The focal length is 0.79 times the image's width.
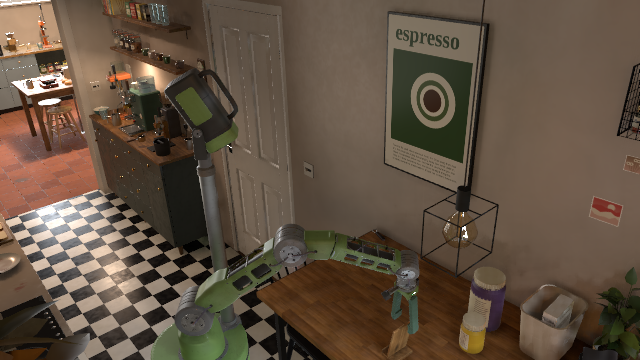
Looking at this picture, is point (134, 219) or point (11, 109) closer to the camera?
point (134, 219)

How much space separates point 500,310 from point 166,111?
3.095 metres

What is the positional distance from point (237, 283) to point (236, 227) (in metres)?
2.592

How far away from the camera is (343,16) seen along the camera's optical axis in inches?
96.81

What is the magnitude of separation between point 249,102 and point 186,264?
5.091ft

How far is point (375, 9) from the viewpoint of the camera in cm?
229.1

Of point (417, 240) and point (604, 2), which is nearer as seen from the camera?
point (604, 2)

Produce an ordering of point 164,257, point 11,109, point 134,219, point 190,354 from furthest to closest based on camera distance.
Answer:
point 11,109 > point 134,219 > point 164,257 > point 190,354

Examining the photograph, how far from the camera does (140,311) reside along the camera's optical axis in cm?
367.2

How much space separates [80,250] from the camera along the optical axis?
4.403 meters

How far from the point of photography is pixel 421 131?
2.287m

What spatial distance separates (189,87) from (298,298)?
1.182 m

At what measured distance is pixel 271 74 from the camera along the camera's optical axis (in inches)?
123.31

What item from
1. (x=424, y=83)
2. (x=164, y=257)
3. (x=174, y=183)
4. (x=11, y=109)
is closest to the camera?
(x=424, y=83)

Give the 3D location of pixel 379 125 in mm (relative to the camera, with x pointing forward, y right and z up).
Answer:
(2508, 292, 268)

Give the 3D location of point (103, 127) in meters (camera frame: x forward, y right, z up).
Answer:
(4.646, -1.970, 0.478)

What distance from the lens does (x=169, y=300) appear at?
12.370 feet

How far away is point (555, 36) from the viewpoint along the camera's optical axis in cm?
172.1

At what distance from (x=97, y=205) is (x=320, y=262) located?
3.416m

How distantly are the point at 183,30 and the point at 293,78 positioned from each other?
1.193 meters

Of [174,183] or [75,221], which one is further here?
[75,221]

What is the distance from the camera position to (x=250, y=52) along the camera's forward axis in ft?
10.589

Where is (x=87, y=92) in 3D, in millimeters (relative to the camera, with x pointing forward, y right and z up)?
(4898, -2230, 839)
